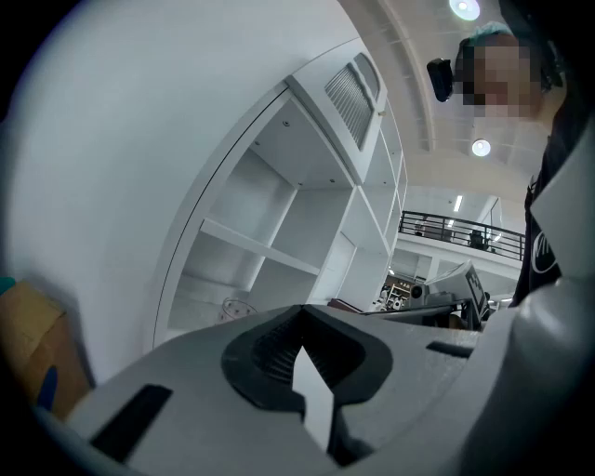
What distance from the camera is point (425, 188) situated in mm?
3671

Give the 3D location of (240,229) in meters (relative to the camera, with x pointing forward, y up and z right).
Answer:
(0.415, 0.026, -0.180)

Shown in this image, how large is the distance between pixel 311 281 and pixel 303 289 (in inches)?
1.19

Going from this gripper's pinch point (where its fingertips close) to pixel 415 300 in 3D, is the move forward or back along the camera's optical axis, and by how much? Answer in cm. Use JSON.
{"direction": "forward", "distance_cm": 4.4}

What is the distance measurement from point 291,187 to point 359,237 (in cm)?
49.0

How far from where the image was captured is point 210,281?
379mm

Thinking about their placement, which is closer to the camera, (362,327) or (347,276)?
(362,327)

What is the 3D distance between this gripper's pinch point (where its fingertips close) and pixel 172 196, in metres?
0.18

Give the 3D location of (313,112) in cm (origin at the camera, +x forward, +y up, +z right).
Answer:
(20.6, 22.7, 2.7)

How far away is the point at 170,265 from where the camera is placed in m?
0.13

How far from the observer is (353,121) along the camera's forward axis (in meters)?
0.28

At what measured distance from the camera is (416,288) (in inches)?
6.27

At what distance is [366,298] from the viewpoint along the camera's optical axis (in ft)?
2.73

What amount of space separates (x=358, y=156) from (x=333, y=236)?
21.3 cm

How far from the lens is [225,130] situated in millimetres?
137

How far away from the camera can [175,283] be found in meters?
0.13

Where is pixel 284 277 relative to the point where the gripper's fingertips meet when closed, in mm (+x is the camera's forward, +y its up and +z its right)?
(272, -58, -49)

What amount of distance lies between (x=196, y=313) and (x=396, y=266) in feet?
17.42

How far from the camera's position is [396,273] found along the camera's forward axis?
4128mm

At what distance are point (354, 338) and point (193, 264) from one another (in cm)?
43.4

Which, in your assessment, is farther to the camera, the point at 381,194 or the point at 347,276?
the point at 347,276

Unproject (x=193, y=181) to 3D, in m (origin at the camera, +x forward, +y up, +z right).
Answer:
(0.129, 0.062, -0.116)

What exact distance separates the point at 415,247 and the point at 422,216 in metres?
1.07

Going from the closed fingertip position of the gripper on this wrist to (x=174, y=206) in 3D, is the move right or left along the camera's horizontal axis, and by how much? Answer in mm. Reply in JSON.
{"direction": "left", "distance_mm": 143}

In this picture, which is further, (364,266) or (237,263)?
(364,266)

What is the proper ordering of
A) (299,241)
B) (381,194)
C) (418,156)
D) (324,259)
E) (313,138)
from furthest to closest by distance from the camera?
1. (418,156)
2. (381,194)
3. (299,241)
4. (324,259)
5. (313,138)

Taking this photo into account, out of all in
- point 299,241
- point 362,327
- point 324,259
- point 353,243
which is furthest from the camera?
point 353,243
